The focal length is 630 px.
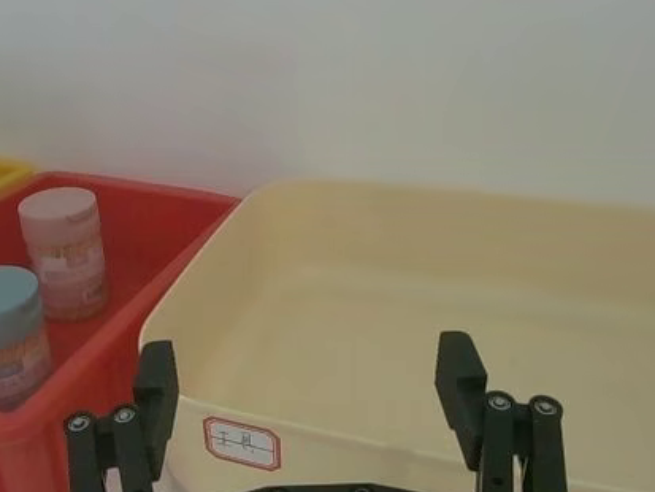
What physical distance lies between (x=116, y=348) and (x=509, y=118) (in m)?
0.28

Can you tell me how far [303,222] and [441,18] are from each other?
171 mm

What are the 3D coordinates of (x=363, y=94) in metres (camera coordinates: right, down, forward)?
(0.024, -0.103, 0.424)

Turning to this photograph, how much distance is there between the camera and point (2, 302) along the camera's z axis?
0.29m

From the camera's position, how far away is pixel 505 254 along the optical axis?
43.2 cm

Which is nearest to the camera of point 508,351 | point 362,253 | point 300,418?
point 300,418

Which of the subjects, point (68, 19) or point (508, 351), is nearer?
point (508, 351)

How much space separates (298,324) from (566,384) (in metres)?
0.17

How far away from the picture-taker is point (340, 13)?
40.4 centimetres

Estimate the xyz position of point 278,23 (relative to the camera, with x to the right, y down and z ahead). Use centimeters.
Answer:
(-3.3, -15.0, 41.4)

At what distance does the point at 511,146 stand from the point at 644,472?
20.3 centimetres

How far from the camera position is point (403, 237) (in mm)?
454

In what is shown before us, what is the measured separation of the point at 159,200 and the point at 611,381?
0.32 metres

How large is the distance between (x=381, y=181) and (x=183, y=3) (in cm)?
18.5

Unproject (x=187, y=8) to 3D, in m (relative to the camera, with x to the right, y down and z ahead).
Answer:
(-0.096, -0.165, 0.420)

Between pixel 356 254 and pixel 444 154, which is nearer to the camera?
pixel 444 154

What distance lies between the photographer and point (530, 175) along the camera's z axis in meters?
0.43

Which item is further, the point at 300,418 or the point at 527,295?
the point at 527,295

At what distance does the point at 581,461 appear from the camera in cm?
32.6

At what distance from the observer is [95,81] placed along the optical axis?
460 mm

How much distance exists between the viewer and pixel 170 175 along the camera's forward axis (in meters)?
0.48

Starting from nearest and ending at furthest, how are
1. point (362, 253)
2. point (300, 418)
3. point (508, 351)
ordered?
point (300, 418)
point (508, 351)
point (362, 253)

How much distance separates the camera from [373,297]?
46.1 centimetres
